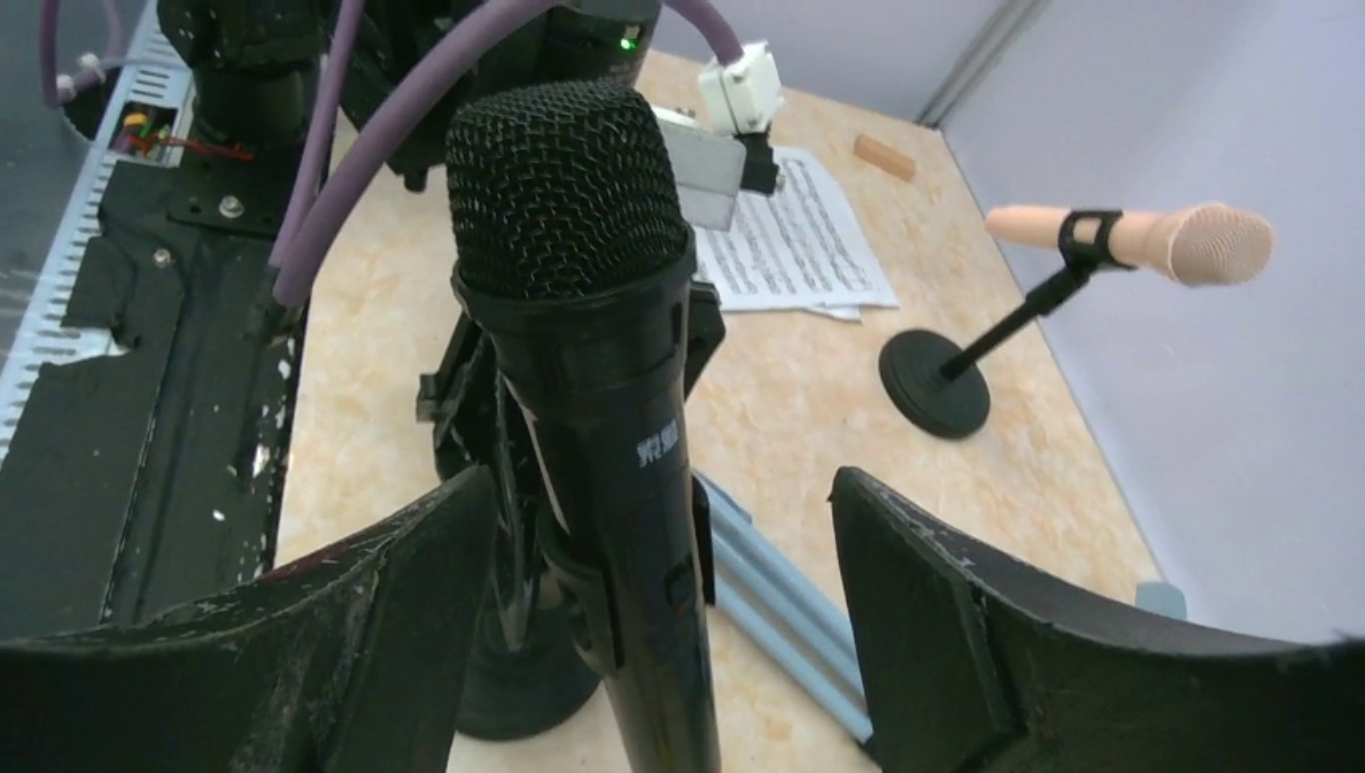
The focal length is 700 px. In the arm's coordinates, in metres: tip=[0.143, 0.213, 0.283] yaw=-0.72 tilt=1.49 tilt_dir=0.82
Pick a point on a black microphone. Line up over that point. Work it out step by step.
Black microphone: pixel (575, 266)
Where the gripper would land: (650, 502)
Gap right in the image: about -0.033 m
Gap up in the image: about 0.018 m
Image right, in the arm's axes = (cos(yaw), sin(yaw)) = (cos(-0.72), sin(-0.72)) = (0.752, -0.659)
Image up, in the arm's axes = (-sin(yaw), cos(yaw)) = (0.659, 0.752)
Move = gap right * image right + gap up * image up = -0.033 * (0.752, -0.659) + 0.018 * (0.659, 0.752) = (-0.013, 0.035) m
Goal = tip + move = (0.143, 0.213) + (-0.013, 0.035) = (0.130, 0.248) m
Distance to move = sqrt((-0.013)^2 + 0.035^2) = 0.037 m
Lined up before the move (within 0.02 m)? 0.037 >= 0.02, so no
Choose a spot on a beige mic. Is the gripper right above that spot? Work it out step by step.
Beige mic: pixel (1206, 245)
Where the gripper would land: (650, 502)
Gap right in the image: about 0.338 m
Gap up in the image: about 0.229 m
Image right, in the arm's axes = (cos(yaw), sin(yaw)) = (cos(-0.72), sin(-0.72)) = (0.752, -0.659)
Image up, in the arm's axes = (-sin(yaw), cos(yaw)) = (0.659, 0.752)
Move = gap right * image right + gap up * image up = 0.338 * (0.752, -0.659) + 0.229 * (0.659, 0.752) = (0.405, -0.051) m
Goal = tip + move = (0.143, 0.213) + (0.405, -0.051) = (0.548, 0.162) m
Distance to move = sqrt(0.405^2 + (-0.051)^2) = 0.408 m
Lined up (within 0.02 m)? 0.408 >= 0.02, so no
